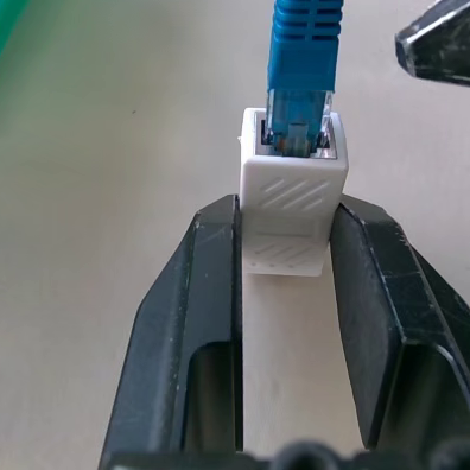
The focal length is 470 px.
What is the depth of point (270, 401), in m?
0.10
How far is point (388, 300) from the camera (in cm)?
6.4
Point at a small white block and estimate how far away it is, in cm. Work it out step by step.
Location: (289, 194)
Endpoints: (240, 190), (340, 194)
Size in the image = √((340 - 240)² + (194 - 190)²) = 100 px
Real size ≈ 1.9 cm
Distance from the camera = focal length · real size / size in the image = 470 · 1.9 / 100 = 8.9 cm
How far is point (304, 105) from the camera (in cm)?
8.1
